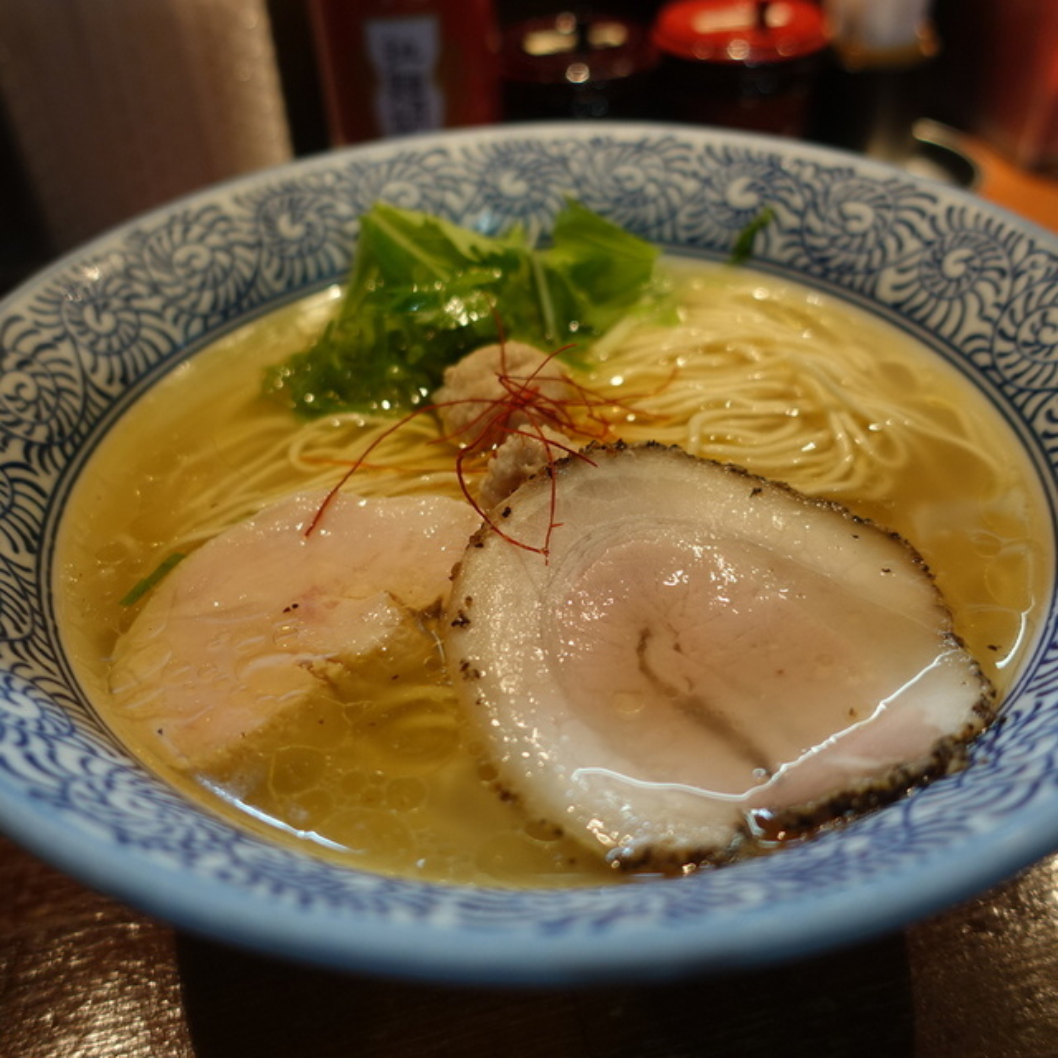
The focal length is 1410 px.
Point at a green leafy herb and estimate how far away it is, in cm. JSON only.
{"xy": [460, 305], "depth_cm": 29.8}
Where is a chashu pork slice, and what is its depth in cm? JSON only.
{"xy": [700, 653], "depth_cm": 22.8}
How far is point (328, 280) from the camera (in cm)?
32.3
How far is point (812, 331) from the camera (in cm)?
30.6
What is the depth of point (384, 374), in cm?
29.6
